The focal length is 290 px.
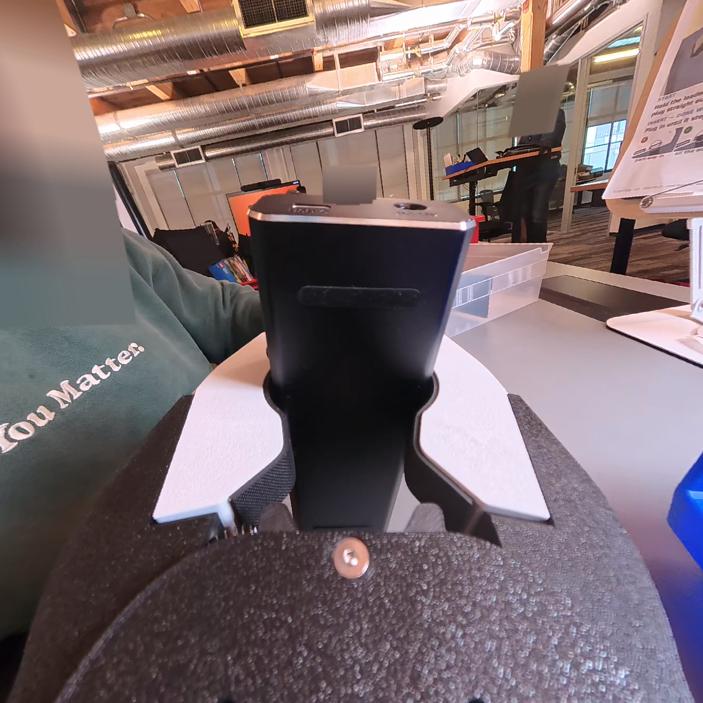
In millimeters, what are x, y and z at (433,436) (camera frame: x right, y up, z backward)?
(21, -22, -76)

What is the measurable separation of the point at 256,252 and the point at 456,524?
76 millimetres

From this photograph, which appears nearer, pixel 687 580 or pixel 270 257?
pixel 270 257

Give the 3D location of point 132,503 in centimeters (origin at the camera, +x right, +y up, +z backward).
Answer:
(-4.5, -3.2, -6.1)

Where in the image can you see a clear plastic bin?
(502, 277)

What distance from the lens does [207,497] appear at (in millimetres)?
63

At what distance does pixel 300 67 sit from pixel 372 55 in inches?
45.56

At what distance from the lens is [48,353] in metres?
0.224

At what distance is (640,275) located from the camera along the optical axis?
2.680m

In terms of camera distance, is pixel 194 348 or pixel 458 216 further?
pixel 194 348

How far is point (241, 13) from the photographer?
261.5 centimetres

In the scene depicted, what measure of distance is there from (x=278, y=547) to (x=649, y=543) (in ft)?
0.790

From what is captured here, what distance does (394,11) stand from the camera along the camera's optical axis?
111.40 inches

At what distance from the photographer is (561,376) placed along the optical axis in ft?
1.102

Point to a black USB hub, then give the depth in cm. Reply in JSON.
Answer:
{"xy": [357, 304], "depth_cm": 7.3}

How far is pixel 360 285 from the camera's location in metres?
0.070

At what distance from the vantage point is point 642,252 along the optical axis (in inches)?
129.26

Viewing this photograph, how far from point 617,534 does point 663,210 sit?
0.443 meters

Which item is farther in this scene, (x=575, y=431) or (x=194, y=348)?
(x=194, y=348)
